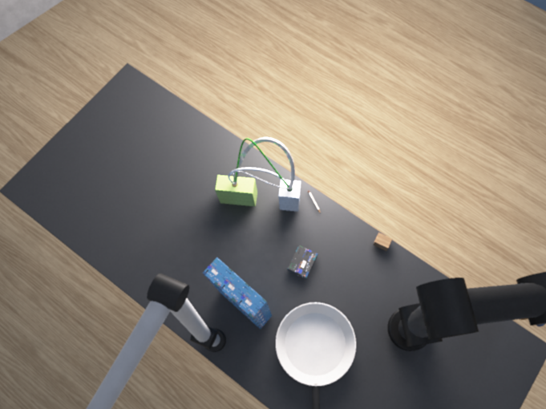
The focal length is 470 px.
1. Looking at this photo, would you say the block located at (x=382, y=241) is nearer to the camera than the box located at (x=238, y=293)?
No.
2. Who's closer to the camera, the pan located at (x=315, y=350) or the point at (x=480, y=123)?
The pan located at (x=315, y=350).
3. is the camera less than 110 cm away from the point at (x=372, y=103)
No.
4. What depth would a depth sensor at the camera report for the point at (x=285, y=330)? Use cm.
About 144 cm.
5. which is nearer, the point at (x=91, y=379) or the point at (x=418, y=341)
The point at (x=418, y=341).
